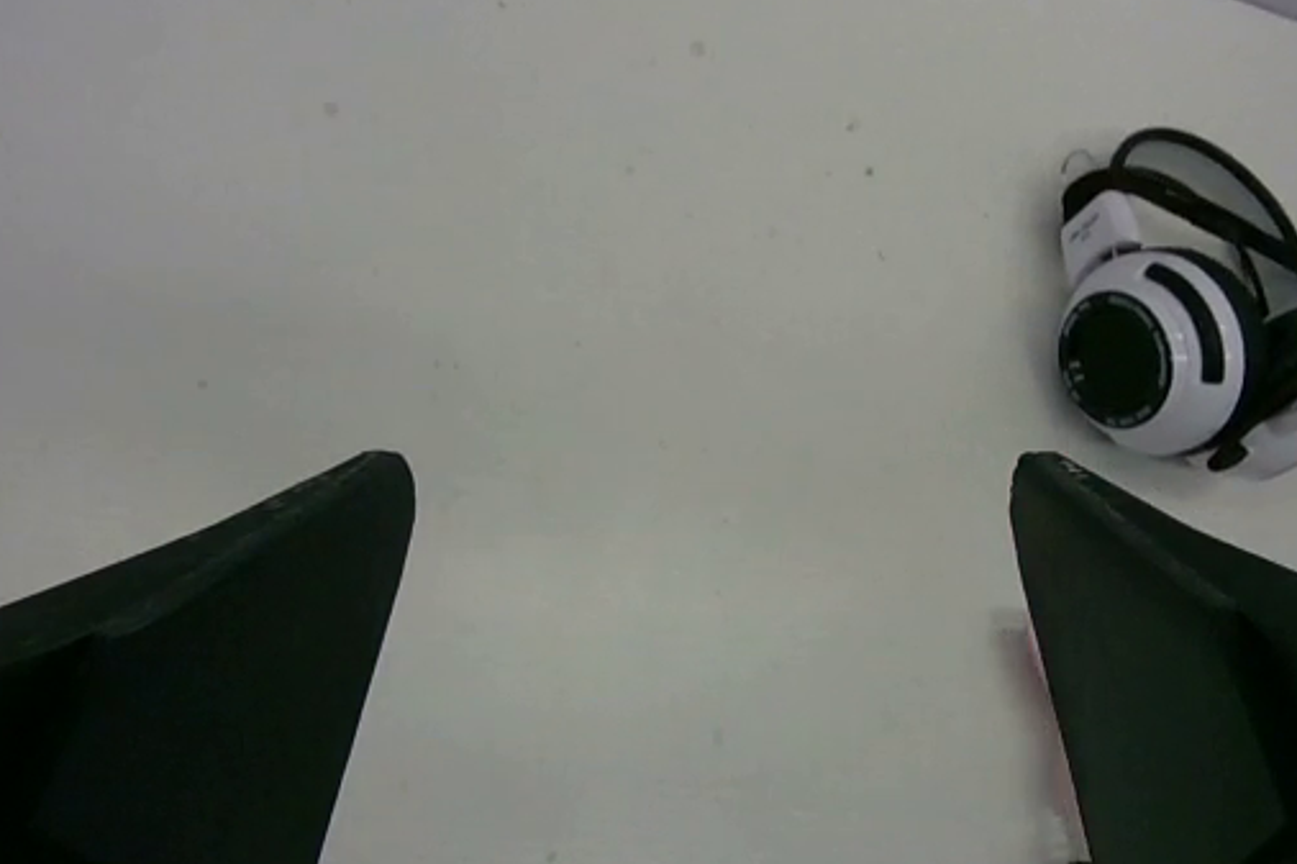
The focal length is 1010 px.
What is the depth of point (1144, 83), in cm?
60.5
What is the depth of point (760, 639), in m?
0.425
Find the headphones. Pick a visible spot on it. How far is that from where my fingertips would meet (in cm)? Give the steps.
Where the fingertips would meet: at (708, 472), depth ≈ 14.9 cm
Headphones: at (1182, 362), depth ≈ 43.8 cm
Ahead = object depth - fingertip depth = 43.8 - 14.9 = 28.9 cm
Right of the fingertips ≈ 19.7 cm
Down from the fingertips ≈ -1.6 cm
Distance = sqrt(ahead^2 + right^2 + down^2) = sqrt(28.9^2 + 19.7^2 + (-1.6)^2) = 35.0 cm
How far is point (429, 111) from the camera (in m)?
0.448
